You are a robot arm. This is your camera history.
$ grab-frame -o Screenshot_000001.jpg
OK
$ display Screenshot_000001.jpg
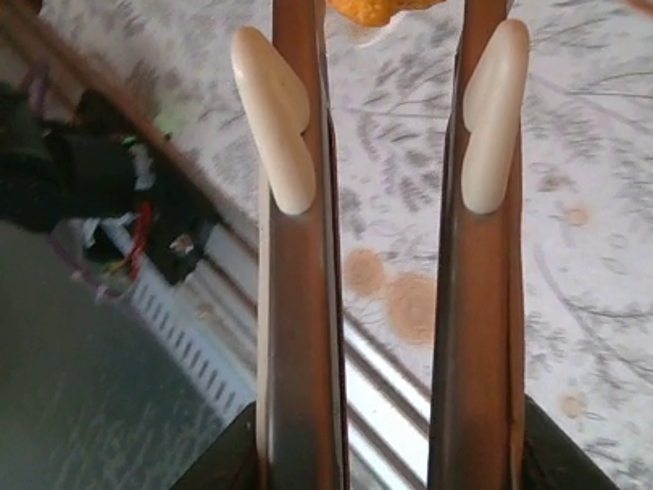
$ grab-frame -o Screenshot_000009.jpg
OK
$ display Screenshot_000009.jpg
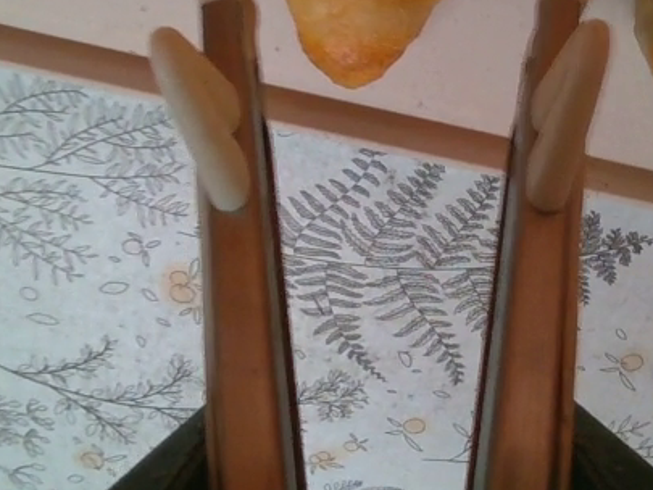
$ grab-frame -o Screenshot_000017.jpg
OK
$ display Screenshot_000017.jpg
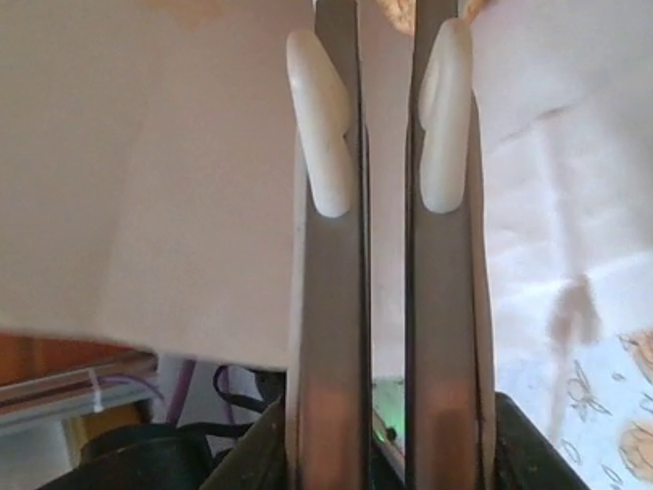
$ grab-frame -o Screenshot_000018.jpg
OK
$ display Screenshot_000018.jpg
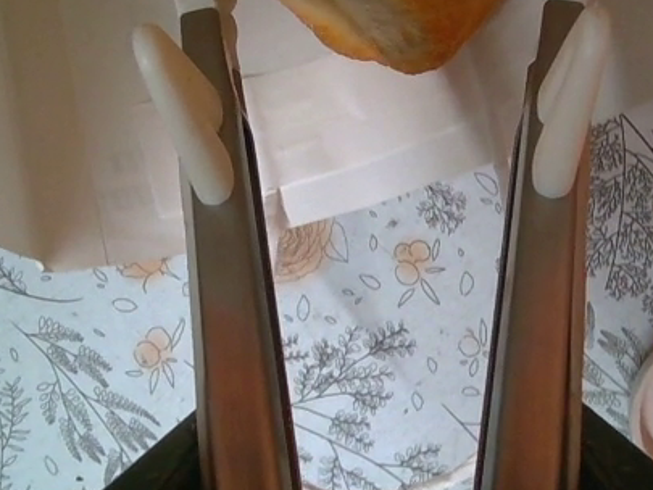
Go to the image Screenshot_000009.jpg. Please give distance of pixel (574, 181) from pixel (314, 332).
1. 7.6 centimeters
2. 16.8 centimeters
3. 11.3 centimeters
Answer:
2. 16.8 centimeters
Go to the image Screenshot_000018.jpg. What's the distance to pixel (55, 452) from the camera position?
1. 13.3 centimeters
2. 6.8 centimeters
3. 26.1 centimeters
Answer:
3. 26.1 centimeters
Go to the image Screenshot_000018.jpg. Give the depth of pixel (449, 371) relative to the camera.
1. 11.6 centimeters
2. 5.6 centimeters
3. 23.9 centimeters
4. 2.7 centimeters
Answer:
3. 23.9 centimeters
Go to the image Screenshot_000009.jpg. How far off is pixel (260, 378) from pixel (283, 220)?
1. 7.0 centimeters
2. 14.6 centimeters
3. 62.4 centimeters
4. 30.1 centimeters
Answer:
2. 14.6 centimeters
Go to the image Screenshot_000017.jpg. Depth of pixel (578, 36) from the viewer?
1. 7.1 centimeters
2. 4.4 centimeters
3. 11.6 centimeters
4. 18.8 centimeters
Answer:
4. 18.8 centimeters
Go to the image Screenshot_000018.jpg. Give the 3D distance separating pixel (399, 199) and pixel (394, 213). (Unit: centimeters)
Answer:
0.6 centimeters
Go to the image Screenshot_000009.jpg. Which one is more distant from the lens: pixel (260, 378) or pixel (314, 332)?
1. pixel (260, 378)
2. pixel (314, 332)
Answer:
2. pixel (314, 332)
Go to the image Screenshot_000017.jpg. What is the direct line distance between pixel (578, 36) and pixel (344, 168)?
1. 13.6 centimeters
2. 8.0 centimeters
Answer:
1. 13.6 centimeters
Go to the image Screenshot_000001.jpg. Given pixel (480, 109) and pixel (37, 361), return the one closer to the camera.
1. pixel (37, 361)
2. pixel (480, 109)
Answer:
2. pixel (480, 109)
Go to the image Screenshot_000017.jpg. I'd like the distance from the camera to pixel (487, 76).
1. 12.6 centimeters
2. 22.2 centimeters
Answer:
2. 22.2 centimeters
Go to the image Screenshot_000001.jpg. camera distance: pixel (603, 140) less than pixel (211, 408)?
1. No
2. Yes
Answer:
2. Yes
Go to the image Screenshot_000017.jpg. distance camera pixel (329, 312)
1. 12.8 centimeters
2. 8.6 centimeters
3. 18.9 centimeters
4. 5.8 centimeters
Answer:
2. 8.6 centimeters
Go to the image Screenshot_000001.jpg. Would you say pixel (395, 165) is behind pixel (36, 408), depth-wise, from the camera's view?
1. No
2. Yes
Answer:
1. No
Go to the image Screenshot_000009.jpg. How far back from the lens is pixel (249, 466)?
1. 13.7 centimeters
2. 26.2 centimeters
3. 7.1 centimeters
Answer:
3. 7.1 centimeters
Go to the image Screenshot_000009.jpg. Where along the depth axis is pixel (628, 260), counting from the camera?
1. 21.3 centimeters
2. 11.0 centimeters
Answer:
1. 21.3 centimeters
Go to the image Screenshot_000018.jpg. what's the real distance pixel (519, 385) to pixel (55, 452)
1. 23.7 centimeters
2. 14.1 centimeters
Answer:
1. 23.7 centimeters
